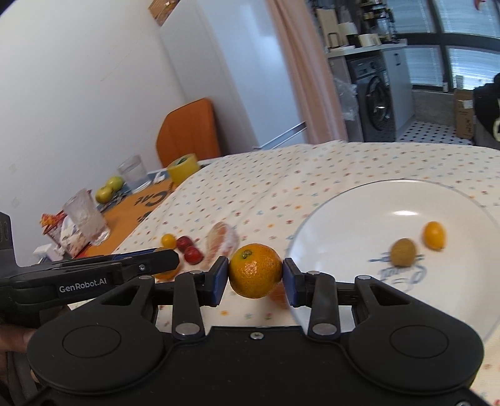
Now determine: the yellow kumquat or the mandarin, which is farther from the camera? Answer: The yellow kumquat.
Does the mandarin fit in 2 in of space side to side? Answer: Yes.
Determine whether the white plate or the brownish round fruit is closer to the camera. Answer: The brownish round fruit.
